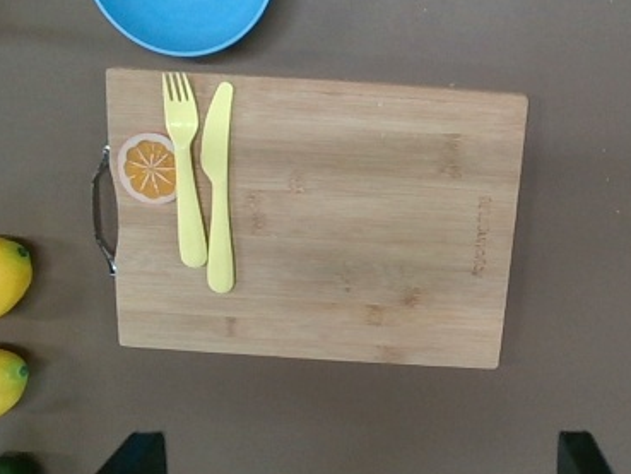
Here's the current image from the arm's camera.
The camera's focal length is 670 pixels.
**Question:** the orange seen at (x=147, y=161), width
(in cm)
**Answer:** 4.4 centimetres

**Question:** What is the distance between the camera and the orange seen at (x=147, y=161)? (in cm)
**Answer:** 52.2 centimetres

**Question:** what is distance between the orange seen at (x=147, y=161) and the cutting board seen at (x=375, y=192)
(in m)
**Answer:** 0.181 metres

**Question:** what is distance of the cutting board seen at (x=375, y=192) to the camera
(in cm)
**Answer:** 53.3 centimetres

